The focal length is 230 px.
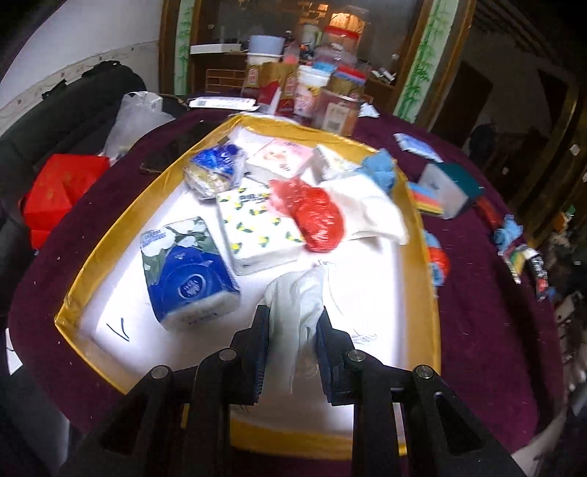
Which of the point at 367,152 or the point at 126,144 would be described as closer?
the point at 367,152

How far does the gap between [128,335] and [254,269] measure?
0.10 metres

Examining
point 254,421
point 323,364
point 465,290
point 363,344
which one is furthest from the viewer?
point 465,290

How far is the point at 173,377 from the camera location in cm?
6.3

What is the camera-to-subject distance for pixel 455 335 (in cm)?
16.2

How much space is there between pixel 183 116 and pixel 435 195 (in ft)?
1.46

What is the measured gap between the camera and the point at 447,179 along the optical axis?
0.27m

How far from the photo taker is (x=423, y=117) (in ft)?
3.36

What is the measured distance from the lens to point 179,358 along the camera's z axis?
4.60 inches

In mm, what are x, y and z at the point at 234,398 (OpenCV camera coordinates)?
(-18, 47, 61)

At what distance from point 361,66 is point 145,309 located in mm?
444

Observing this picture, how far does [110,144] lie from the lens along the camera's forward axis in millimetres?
580

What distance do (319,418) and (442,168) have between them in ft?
1.19

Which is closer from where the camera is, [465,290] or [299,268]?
[299,268]

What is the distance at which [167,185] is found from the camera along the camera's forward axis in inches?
6.69

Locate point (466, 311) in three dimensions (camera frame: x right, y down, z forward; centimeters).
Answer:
(19.0, 6.3, 18.2)

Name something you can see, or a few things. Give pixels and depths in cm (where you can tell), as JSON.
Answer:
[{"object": "red box", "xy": [59, 187]}, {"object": "white cloth", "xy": [367, 209], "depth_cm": 17.9}, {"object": "gold-rimmed tray", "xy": [109, 228]}, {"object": "red bag", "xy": [315, 217], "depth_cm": 17.5}]

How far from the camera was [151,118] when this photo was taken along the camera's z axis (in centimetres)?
59.8
